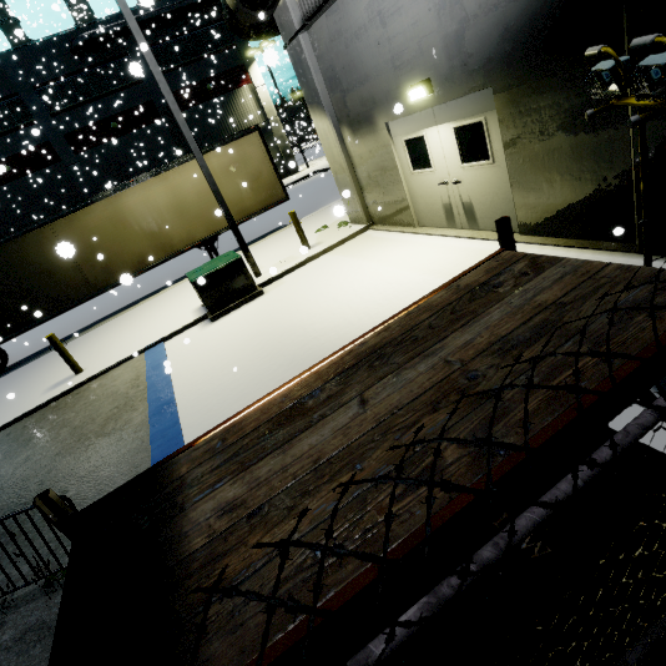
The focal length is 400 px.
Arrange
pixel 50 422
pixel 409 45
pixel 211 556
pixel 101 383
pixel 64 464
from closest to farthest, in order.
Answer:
pixel 211 556 → pixel 64 464 → pixel 409 45 → pixel 50 422 → pixel 101 383

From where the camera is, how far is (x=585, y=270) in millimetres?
1790

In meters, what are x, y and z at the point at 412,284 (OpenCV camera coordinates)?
(1.42, -0.87, 7.30)

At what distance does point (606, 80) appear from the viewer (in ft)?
10.7

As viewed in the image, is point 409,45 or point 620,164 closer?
point 620,164

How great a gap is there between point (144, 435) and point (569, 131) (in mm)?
7670

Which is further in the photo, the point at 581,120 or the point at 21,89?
the point at 21,89

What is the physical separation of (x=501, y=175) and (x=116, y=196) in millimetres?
11695

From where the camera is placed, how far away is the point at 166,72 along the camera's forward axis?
97.0 feet

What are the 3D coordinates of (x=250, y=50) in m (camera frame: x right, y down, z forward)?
(-6.55, -22.19, 30.55)

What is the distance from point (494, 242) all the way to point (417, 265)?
1.44 metres

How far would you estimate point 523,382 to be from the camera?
1365 millimetres

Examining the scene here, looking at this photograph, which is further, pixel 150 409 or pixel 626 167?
pixel 150 409

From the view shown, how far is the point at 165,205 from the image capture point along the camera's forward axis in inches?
528

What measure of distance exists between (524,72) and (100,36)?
32455 millimetres

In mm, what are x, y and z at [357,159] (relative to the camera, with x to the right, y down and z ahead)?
(624, -4581, 10435)

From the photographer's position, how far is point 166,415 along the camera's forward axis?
21.4ft

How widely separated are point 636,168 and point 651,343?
16.3ft

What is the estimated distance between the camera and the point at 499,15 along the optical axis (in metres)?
5.50

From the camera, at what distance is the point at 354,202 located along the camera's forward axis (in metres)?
11.4

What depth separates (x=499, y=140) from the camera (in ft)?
21.9

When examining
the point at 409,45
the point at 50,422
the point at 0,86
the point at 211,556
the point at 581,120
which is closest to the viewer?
the point at 211,556

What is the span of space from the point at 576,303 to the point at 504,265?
548 mm
